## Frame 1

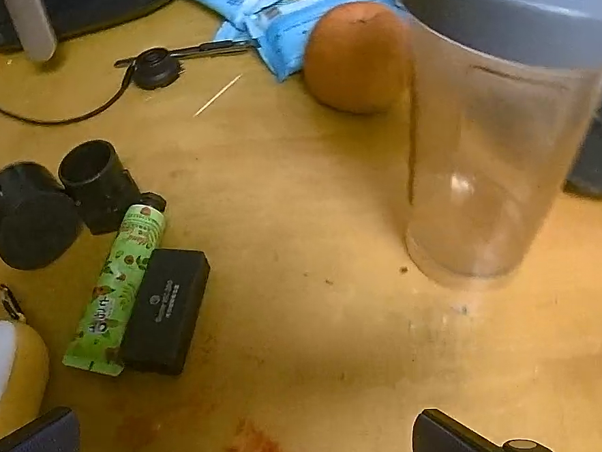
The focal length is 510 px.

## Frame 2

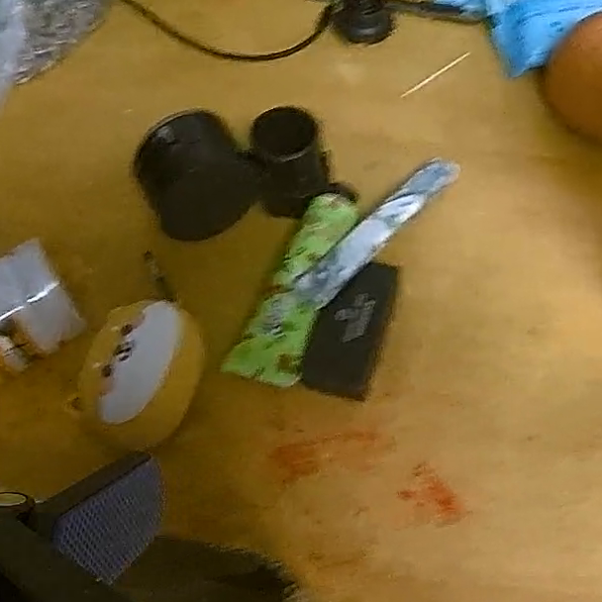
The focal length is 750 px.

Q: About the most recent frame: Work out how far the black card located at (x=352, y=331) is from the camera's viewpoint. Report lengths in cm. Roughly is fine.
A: The camera is 35 centimetres from the black card located at (x=352, y=331).
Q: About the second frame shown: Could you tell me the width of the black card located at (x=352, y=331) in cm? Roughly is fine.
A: Maybe 3 centimetres.
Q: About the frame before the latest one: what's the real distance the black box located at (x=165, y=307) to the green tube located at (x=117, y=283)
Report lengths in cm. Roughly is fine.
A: Close to 3 centimetres.
